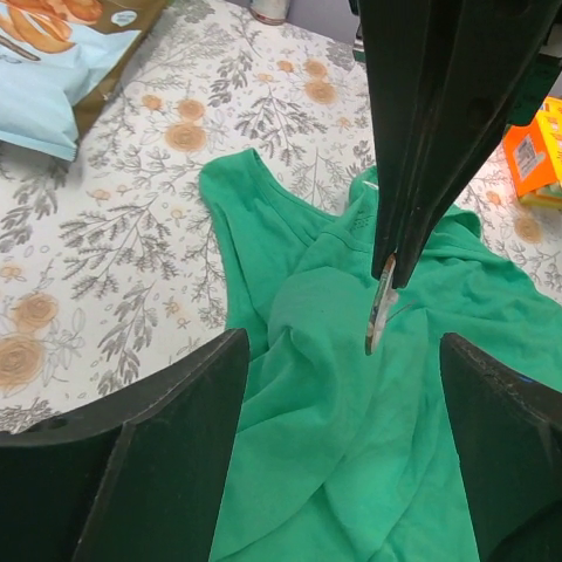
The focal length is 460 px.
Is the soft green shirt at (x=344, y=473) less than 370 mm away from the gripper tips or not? Yes
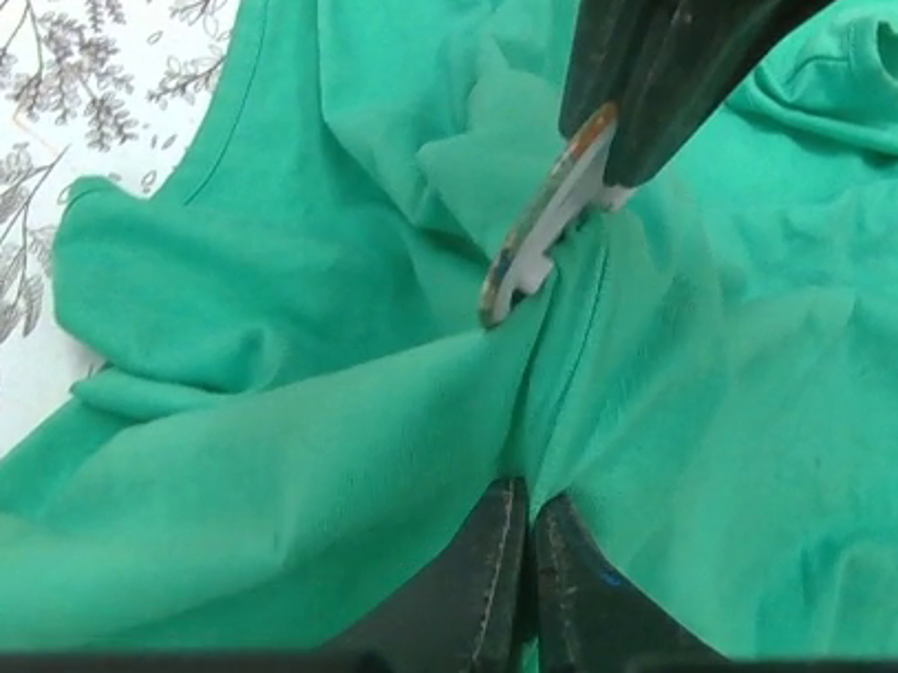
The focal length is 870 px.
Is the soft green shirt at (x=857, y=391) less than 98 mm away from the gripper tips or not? No
